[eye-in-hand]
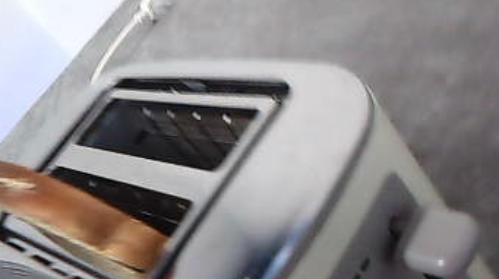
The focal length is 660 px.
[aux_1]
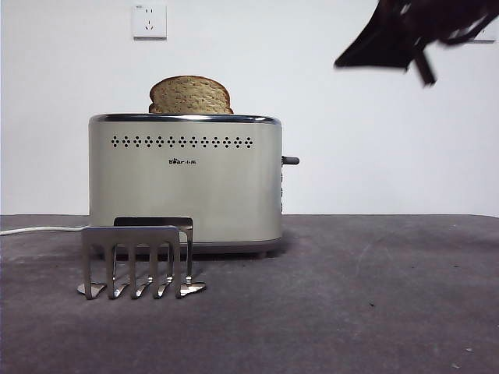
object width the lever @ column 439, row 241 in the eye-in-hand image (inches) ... 1.0
